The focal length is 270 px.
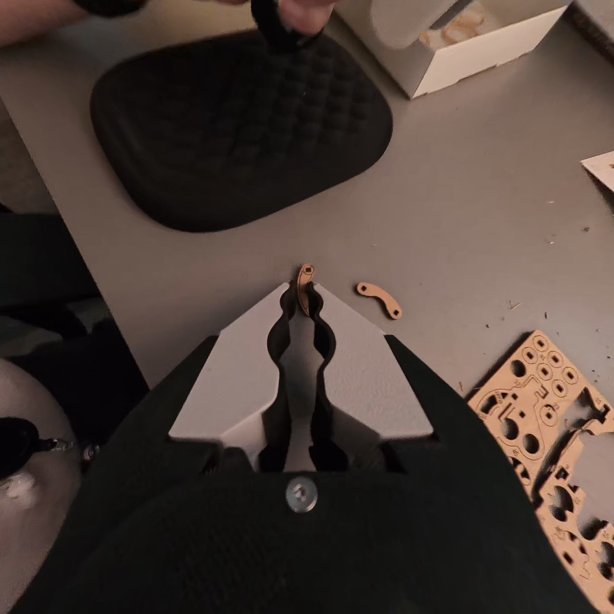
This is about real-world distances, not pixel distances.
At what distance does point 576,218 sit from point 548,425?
0.538 ft

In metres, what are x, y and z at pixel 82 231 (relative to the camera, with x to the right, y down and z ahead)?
(-0.122, -0.041, 0.145)

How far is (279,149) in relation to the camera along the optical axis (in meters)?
0.159

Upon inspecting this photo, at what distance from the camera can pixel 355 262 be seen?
0.549 ft

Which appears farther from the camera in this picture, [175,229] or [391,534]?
[175,229]

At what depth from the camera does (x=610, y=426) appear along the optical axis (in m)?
0.157

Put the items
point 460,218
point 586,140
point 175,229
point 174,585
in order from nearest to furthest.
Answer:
point 174,585
point 175,229
point 460,218
point 586,140

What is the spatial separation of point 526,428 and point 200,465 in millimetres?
175

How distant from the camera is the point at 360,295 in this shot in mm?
162

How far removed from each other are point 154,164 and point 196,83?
0.064 metres

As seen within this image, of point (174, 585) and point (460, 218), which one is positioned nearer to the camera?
point (174, 585)

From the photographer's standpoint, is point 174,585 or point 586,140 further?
point 586,140

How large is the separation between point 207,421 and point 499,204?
0.784 feet

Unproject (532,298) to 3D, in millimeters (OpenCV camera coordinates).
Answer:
(151, -6, 181)

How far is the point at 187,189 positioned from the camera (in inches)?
5.63

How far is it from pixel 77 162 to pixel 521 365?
290mm

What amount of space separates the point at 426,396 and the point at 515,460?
0.124 meters

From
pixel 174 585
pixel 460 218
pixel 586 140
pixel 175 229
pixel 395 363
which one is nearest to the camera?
pixel 174 585

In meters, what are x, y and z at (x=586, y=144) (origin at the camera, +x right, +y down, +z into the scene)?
(0.244, -0.143, 0.236)

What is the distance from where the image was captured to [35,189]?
0.878 meters

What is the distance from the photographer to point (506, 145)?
0.220 metres

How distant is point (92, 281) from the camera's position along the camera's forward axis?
0.781 feet

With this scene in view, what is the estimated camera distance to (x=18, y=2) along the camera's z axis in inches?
5.57
